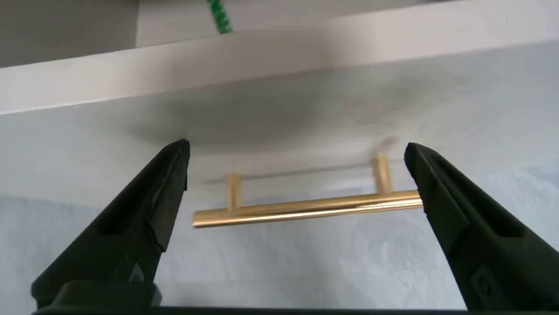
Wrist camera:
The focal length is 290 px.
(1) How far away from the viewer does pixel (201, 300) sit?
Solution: 24.3 in
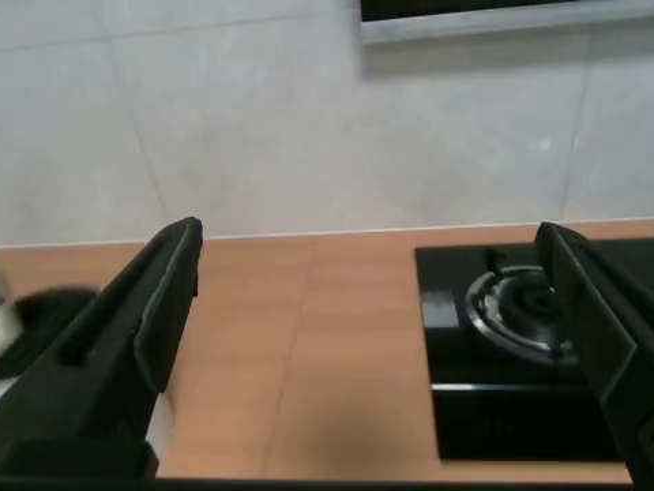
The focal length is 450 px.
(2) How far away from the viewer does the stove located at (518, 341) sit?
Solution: 24.5 in
